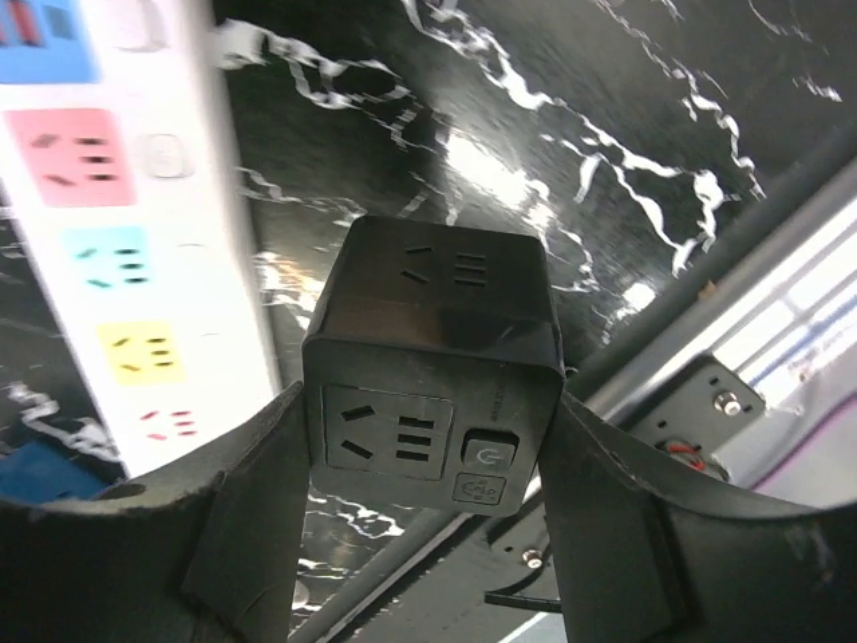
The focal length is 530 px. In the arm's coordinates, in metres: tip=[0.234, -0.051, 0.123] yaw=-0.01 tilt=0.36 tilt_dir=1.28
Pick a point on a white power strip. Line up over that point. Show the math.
White power strip: pixel (117, 144)
Spot straight below the gripper: (427, 395)
Offset right in the image ≈ -0.101 m
Offset up in the image ≈ 0.057 m
Image right, in the arm's axes = (cos(yaw), sin(yaw)) = (cos(-0.01), sin(-0.01)) = (1.000, -0.010)
Image up, in the arm's axes = (-sin(yaw), cos(yaw)) = (0.010, 1.000)
Move = offset right * image right + offset up * image up = -0.101 * (1.000, -0.010) + 0.057 * (0.010, 1.000) = (-0.100, 0.058) m
Target = tip + move = (0.234, -0.051) + (-0.100, 0.058) = (0.134, 0.007) m
Length of the move = sqrt((-0.100)^2 + 0.058^2) = 0.116 m
Already lined up (within 0.02 m)? 0.116 >= 0.02, so no
